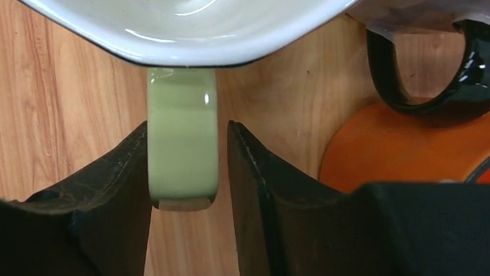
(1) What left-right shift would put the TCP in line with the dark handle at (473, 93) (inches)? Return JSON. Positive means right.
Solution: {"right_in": 3.4}
